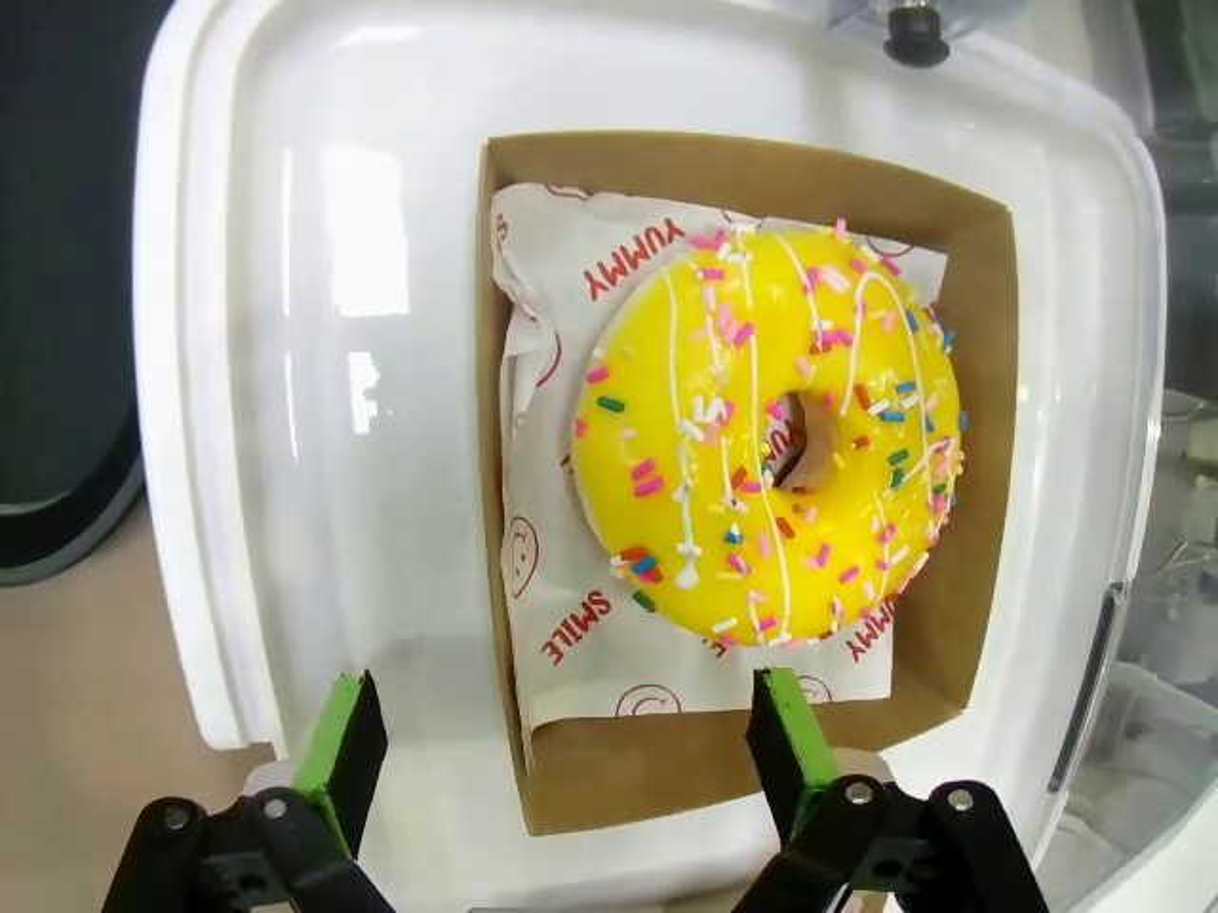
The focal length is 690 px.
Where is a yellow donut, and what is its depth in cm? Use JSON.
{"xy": [754, 318], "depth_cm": 12.7}
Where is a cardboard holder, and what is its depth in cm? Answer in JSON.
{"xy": [632, 769], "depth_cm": 15.5}
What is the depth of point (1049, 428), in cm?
20.7
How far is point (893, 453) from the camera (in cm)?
14.0
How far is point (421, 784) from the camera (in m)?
0.16
